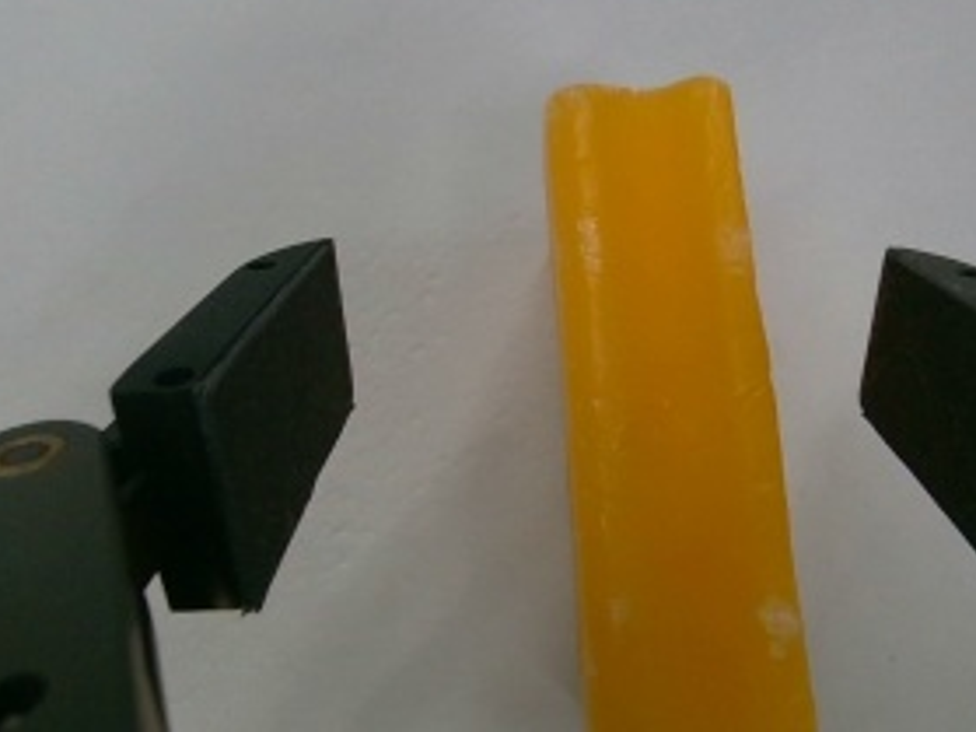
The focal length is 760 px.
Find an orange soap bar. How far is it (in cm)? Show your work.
Location: (687, 590)
Opposite edges: (569, 419), (771, 402)
Size in the image = √((771 − 569)² + (419 − 402)²) = 203 px
True size ≈ 2.8 cm
Depth = focal length × true size / size in the image = 760 × 2.8 / 203 = 10.5 cm
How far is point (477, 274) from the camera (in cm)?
17.7
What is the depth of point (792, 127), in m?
0.188
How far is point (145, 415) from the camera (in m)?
0.070
